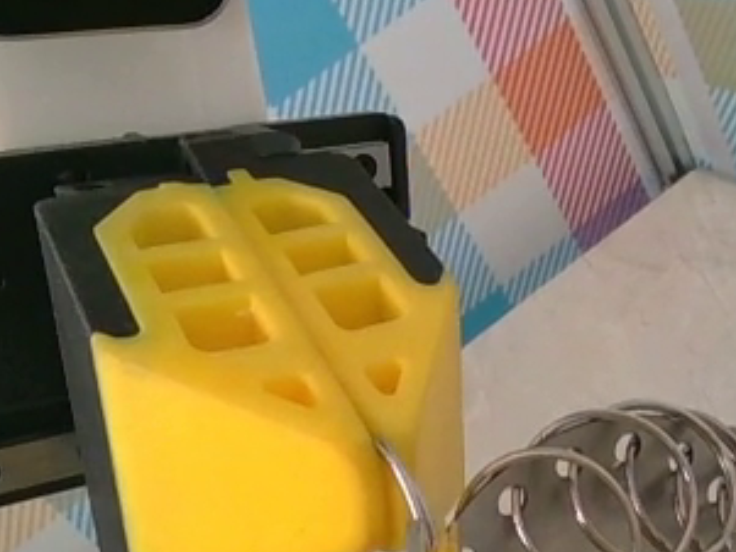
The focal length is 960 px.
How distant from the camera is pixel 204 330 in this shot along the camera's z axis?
0.393 feet

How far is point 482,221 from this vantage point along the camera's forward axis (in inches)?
34.84

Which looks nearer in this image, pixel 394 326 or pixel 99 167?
pixel 394 326

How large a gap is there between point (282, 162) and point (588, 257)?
0.718 m

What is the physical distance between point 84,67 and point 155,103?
0.044ft

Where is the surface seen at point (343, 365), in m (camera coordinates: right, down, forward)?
(-0.003, 0.011, 0.115)

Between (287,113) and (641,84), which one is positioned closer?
(287,113)

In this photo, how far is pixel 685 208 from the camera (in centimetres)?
82.6

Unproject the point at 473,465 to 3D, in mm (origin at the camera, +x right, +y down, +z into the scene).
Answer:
(79, 142, 709)

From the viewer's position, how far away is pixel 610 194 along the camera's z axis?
3.038ft

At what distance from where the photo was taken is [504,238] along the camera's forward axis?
0.898 m

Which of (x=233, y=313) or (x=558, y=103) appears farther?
(x=558, y=103)

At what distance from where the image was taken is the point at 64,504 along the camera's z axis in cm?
82.4

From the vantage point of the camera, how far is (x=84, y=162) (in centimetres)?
16.0

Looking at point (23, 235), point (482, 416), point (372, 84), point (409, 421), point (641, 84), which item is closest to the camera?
point (409, 421)

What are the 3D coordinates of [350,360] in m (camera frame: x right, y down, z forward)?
(-0.002, 0.010, 0.116)

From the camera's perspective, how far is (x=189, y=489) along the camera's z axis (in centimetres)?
11.1

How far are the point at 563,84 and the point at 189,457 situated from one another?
81.0 centimetres

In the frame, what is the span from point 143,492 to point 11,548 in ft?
2.577

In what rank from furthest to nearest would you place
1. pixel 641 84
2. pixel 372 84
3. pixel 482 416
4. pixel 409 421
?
1. pixel 641 84
2. pixel 372 84
3. pixel 482 416
4. pixel 409 421

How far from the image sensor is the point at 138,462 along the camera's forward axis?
113 mm

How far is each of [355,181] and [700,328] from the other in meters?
0.594

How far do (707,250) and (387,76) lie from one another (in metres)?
0.297
